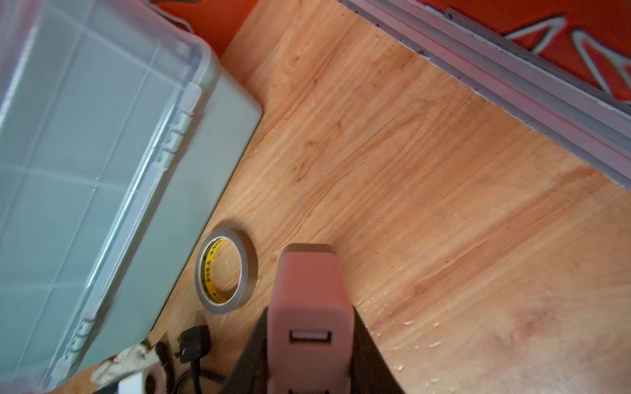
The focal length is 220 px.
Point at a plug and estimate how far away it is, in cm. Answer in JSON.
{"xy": [194, 339], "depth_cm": 28.6}
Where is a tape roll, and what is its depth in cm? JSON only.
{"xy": [218, 304], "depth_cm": 27.6}
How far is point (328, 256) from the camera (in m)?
0.096
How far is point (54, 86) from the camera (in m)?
0.159
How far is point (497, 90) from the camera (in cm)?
19.8
